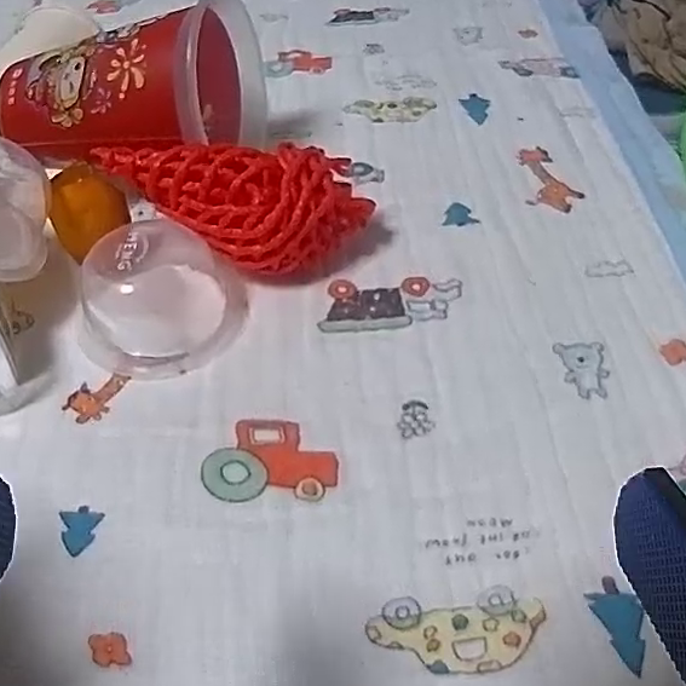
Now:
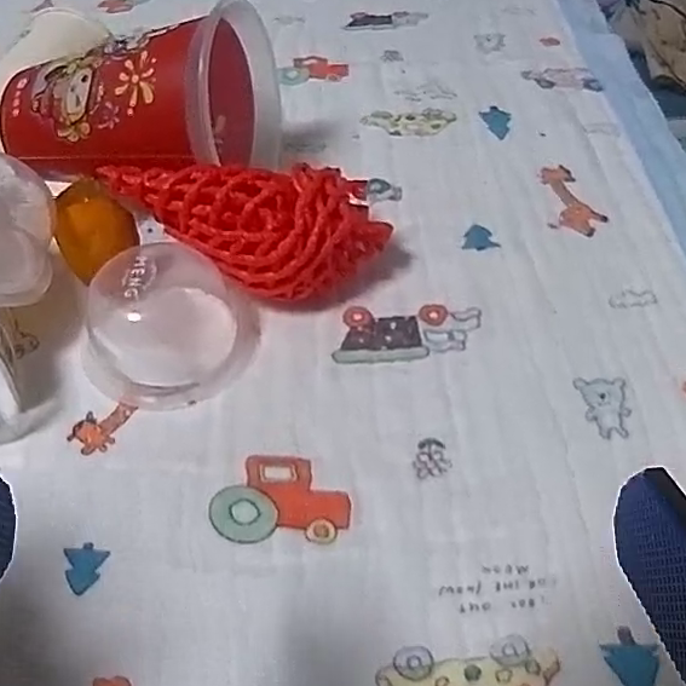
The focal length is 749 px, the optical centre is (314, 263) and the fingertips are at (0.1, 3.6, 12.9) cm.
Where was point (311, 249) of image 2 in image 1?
[296, 222]
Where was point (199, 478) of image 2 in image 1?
[190, 442]
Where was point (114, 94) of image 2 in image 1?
[106, 80]
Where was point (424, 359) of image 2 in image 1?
[407, 328]
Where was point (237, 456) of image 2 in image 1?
[228, 420]
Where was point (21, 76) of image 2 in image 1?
[15, 67]
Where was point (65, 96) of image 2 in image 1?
[59, 83]
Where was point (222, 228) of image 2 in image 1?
[210, 203]
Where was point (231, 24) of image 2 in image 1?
[218, 14]
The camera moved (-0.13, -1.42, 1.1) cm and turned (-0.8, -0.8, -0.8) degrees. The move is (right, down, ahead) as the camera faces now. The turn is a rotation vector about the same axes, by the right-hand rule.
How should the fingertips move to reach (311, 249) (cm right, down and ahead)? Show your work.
In image 1: (296, 222)
Lens distortion: small
With the camera's turn undone = (296, 222) rotated by (0.8, 0.8, 0.8) degrees = (307, 211)
Shift in y = 211 − 249 = -38 px
Pixels from centre = 211 − 263 = -52 px
Depth = (focal length × move down − pixels from centre × move ahead) ÷ shift = (749 × (-1.42) − (-52) × 1.1) ÷ (-38) = (-1063.58 − (-57.2)) ÷ (-38) = -1006.38 ÷ (-38) = 26.5 cm
Right of the camera = (x − centre x) × depth ÷ focal length = (311 − 314) × 26.5 ÷ 749 = -0.1 cm
Down from the camera = (y − centre y) × depth ÷ focal length = (249 − 263) × 26.5 ÷ 749 = -0.5 cm
From the fingertips = (right, down, depth) − fingertips = (-0.1, -0.5, 26.5) − (0.1, 3.6, 12.9) = (-0.2, -4.1, 13.6) cm
If I closed now, would that point be between the fingertips? no
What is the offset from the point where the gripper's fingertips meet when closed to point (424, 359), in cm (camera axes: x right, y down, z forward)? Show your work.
In image 1: (407, 328)
Lens distortion: small
With the camera's turn undone = (407, 328) rotated by (0.8, 0.8, 0.8) degrees = (417, 319)
Shift in y = 319 − 359 = -40 px
Pixels from centre = 319 − 263 = 56 px
Depth = (focal length × move down − pixels from centre × move ahead) ÷ shift = (749 × (-1.42) − 56 × 1.1) ÷ (-40) = (-1063.58 − 61.6) ÷ (-40) = -1125.18 ÷ (-40) = 28.1 cm
Right of the camera = (x − centre x) × depth ÷ focal length = (424 − 314) × 28.1 ÷ 749 = 4.1 cm
Down from the camera = (y − centre y) × depth ÷ focal length = (359 − 263) × 28.1 ÷ 749 = 3.6 cm
From the fingertips = (right, down, depth) − fingertips = (4.1, 3.6, 28.1) − (0.1, 3.6, 12.9) = (4.0, 0.0, 15.2) cm
If I closed now, would that point be between the fingertips? no
